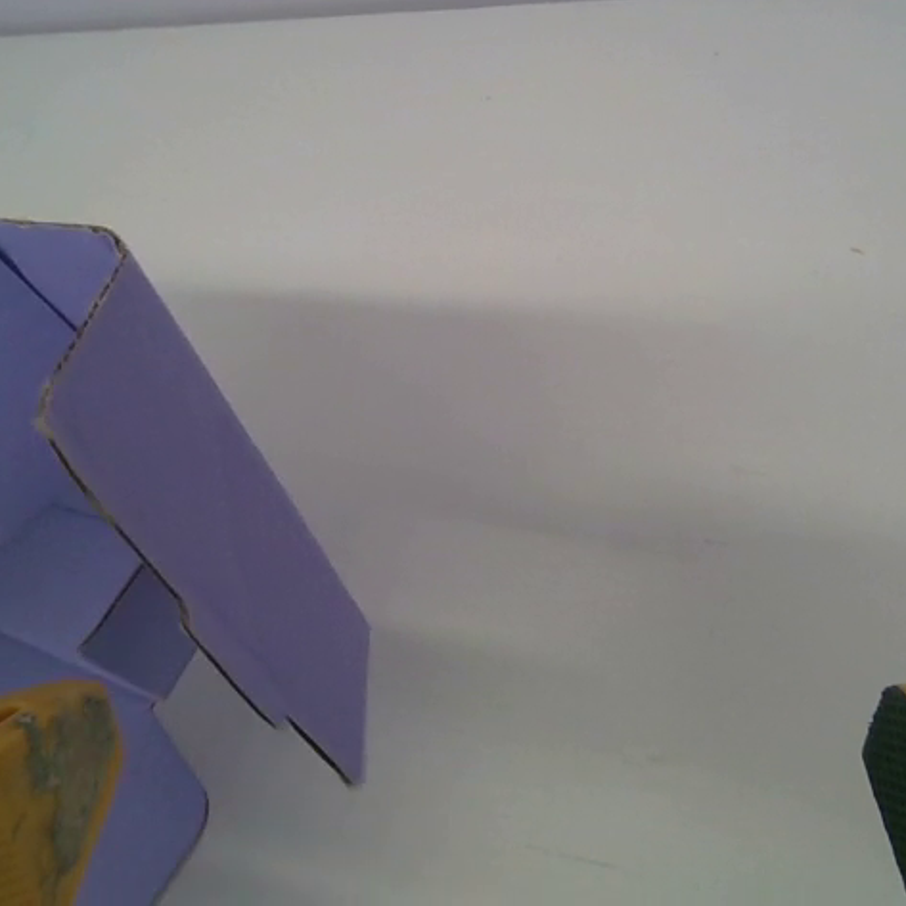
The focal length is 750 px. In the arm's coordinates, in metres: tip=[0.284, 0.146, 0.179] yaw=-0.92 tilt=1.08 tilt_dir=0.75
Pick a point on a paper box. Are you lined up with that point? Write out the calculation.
Paper box: at (33, 541)
Where the gripper would land if it went straight down: (595, 868)
Offset right in the image: about -0.177 m
Offset up in the image: about 0.094 m
Image right, in the arm's axes = (cos(yaw), sin(yaw)) = (cos(-0.92), sin(-0.92)) = (0.606, -0.796)
Image up, in the arm's axes = (-sin(yaw), cos(yaw)) = (0.796, 0.606)
Move = offset right * image right + offset up * image up = -0.177 * (0.606, -0.796) + 0.094 * (0.796, 0.606) = (-0.032, 0.198) m
Goal = tip + move = (0.284, 0.146) + (-0.032, 0.198) = (0.252, 0.344) m
Distance to move = sqrt((-0.032)^2 + 0.198^2) = 0.201 m
Lined up (within 0.02 m)? 0.201 >= 0.02, so no
